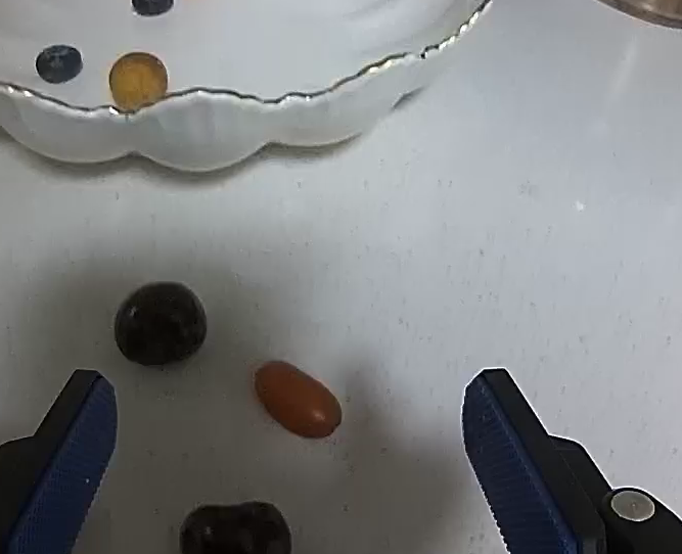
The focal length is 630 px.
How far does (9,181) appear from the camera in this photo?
0.238m

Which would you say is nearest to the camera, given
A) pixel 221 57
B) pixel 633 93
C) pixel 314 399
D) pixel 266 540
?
pixel 266 540

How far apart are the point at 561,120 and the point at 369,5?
0.119 m

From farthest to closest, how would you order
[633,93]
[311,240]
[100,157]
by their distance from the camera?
[633,93]
[311,240]
[100,157]

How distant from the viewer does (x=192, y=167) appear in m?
0.220

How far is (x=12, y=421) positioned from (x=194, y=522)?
0.073 metres

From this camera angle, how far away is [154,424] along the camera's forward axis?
0.609 feet

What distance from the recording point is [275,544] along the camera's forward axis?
0.494 ft

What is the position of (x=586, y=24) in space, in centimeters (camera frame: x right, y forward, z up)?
(16.4, 36.5, 16.0)

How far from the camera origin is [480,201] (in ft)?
0.840

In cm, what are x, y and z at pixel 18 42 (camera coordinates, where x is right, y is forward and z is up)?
(-16.3, 27.4, 11.7)

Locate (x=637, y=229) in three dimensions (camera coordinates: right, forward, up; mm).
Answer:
(131, 256, 18)

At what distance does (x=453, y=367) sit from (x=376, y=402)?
0.029 meters

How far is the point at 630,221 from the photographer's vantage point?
258mm

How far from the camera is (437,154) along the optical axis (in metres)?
0.271

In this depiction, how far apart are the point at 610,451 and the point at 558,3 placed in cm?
30.7

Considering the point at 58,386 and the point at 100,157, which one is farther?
the point at 100,157

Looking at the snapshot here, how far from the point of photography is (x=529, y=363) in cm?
21.1

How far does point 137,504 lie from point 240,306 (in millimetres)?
77

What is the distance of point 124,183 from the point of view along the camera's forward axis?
24.4 cm

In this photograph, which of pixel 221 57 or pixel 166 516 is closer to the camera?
pixel 166 516

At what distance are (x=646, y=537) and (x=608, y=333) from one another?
0.536 feet

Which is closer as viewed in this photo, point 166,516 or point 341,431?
point 166,516
